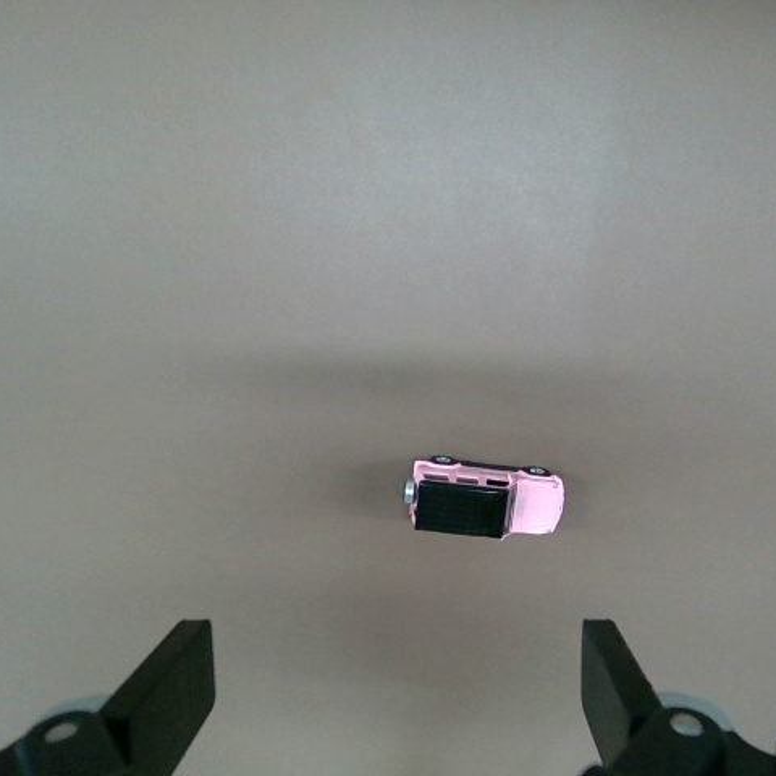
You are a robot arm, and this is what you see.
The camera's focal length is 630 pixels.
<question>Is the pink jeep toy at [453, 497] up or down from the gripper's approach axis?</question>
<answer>For pointing at the pink jeep toy at [453, 497], the required vertical shift in the gripper's frame is down.</answer>
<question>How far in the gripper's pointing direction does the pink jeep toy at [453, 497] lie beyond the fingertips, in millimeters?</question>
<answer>The fingertips would draw even with the pink jeep toy at [453, 497] after a forward move of 319 millimeters.</answer>
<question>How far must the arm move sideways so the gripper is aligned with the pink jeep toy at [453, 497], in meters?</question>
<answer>The lateral offset of the pink jeep toy at [453, 497] from the gripper fingertips is 0.02 meters to the right.</answer>
